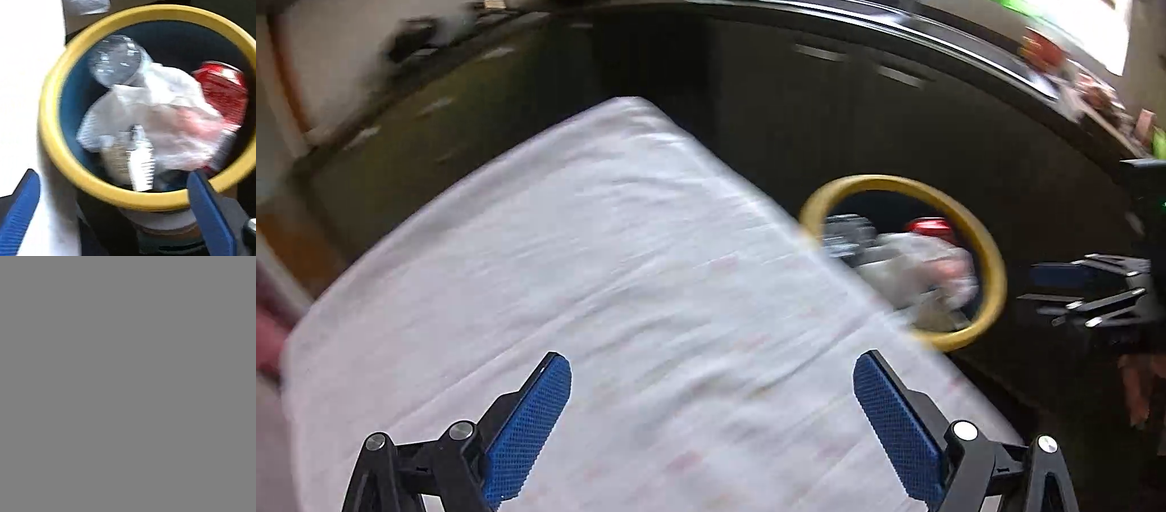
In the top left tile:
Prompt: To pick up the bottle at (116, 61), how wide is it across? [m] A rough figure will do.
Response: Around 0.06 m.

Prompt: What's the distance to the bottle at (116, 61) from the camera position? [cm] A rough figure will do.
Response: Around 28 cm.

